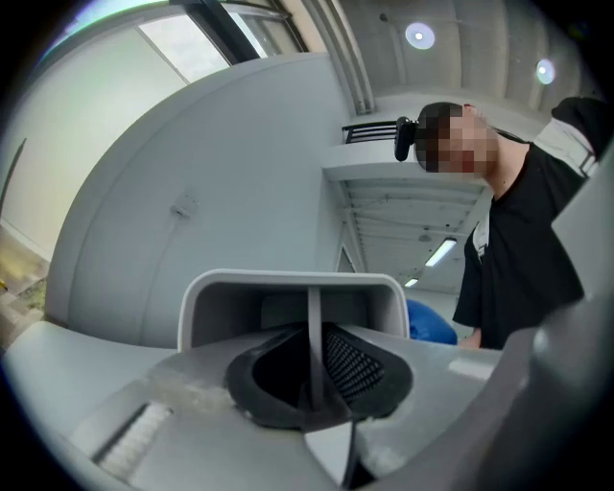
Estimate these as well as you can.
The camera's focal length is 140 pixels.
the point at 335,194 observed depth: 66.3 in
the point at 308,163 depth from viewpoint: 44.4 in
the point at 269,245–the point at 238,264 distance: 9.2 in
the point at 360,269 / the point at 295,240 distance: 125.7 in
